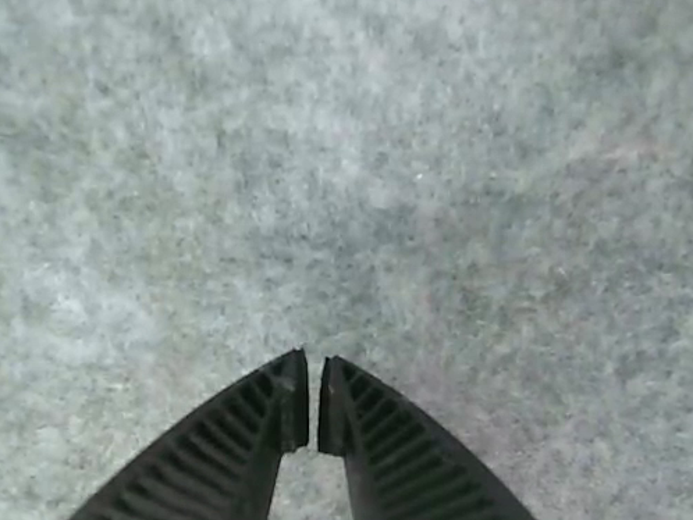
1. The spot at pixel [590, 70]: more than 20 centimeters from the lens or not? (Y/N)
N
2. Judge whether the spot at pixel [347, 370] lies more than 30 centimeters away from the camera. (Y/N)
N
3. In three-dimensional space, how far apart are the spot at pixel [402, 390] and the spot at pixel [574, 484]? Use cm. Reply in plain English.
Looks like 4.7 centimeters.
4. If you stretched a string from the spot at pixel [347, 370] straight to the spot at pixel [482, 371], how long would it be? Use cm. Reply in plain English.
It's about 3.4 centimeters.
5. So how far away from us is the spot at pixel [482, 371] in this picture? Use cm. Reply in plain English.
Estimated at 13.8 centimeters.
6. Say whether the spot at pixel [528, 244] is located less than 30 centimeters from the camera that shot this. (Y/N)
Y
7. What's the depth to the spot at pixel [402, 390]? Use cm. Reply in plain English.
Its depth is about 13.9 centimeters.
